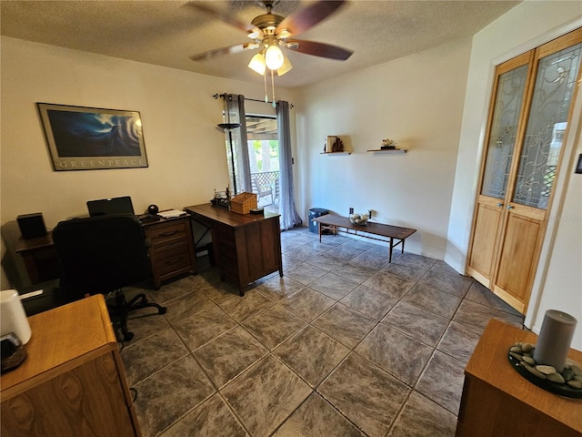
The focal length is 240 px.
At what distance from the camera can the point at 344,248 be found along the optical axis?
374 cm

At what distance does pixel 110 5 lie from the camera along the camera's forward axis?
1.75 meters

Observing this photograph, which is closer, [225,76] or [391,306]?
[391,306]

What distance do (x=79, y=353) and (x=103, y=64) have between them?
3.05 m

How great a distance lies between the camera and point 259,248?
8.69ft

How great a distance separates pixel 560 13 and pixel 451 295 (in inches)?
91.5

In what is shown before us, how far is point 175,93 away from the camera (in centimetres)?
311

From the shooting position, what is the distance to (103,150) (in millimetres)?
2691

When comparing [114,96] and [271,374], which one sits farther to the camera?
[114,96]

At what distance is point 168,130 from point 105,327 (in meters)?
2.80

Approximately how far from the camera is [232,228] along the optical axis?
7.79ft

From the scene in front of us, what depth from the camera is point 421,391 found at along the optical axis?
1.50 m

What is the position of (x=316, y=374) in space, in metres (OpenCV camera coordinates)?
(0.17, 1.05, 1.63)

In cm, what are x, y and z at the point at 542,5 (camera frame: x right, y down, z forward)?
(184, -156, 178)

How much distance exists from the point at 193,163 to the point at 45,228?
1.68m

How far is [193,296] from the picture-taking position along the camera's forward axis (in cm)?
258

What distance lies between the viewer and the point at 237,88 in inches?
143

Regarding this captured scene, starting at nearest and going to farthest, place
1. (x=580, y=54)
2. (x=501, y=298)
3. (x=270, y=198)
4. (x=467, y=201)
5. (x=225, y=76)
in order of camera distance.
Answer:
(x=580, y=54) → (x=501, y=298) → (x=467, y=201) → (x=225, y=76) → (x=270, y=198)

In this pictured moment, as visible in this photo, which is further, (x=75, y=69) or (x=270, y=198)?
(x=270, y=198)

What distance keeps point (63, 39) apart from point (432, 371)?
409 centimetres

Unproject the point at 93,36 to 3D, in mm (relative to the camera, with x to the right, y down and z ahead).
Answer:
(-1792, -1644, 2199)

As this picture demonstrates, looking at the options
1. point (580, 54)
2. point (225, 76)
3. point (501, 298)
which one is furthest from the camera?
point (225, 76)

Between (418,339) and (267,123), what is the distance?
13.5 ft
